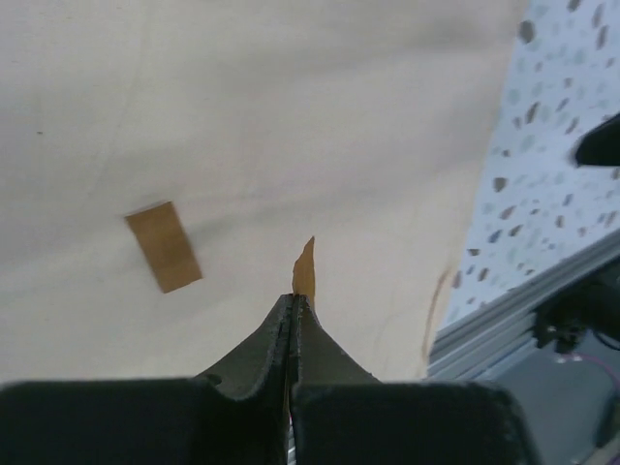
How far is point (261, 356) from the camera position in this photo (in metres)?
0.086

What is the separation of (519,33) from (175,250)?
31.1 cm

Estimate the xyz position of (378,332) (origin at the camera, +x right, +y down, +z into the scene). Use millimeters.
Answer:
(55, 87, 337)

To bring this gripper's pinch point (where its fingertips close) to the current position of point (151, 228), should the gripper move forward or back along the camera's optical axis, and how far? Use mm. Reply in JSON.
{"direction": "forward", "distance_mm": 59}

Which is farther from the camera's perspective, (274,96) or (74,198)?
(274,96)

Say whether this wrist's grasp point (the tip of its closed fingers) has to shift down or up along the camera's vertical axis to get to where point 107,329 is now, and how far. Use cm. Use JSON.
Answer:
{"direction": "down", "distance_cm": 3.0}

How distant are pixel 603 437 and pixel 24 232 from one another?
112.5 centimetres

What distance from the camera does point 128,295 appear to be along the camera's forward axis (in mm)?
217

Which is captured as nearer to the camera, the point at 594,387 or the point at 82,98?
the point at 82,98

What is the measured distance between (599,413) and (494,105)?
79.1 cm

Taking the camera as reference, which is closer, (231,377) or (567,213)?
(231,377)

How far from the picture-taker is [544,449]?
0.687 metres

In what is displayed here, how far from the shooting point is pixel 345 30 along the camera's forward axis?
0.225 m

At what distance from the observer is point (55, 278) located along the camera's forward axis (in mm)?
196

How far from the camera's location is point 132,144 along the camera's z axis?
0.192m

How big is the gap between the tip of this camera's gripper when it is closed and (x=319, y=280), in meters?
0.135

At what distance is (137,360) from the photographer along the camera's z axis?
0.766 feet

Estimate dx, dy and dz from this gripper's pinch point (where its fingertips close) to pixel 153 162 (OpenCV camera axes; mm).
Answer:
(-78, -63, 51)

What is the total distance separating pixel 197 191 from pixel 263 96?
0.067 m

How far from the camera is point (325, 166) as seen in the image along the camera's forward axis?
251mm

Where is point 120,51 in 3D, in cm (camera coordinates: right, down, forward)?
(-9.2, -8.7, 17.6)

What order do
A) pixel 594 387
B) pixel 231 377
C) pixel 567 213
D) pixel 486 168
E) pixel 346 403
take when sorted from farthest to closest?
1. pixel 594 387
2. pixel 567 213
3. pixel 486 168
4. pixel 231 377
5. pixel 346 403

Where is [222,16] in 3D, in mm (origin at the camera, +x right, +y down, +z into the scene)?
(-48, -112, 191)

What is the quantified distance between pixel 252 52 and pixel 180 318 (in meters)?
0.164

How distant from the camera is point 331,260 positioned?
0.924ft

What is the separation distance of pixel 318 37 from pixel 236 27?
4.9 cm

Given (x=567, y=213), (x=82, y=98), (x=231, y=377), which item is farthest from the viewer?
(x=567, y=213)
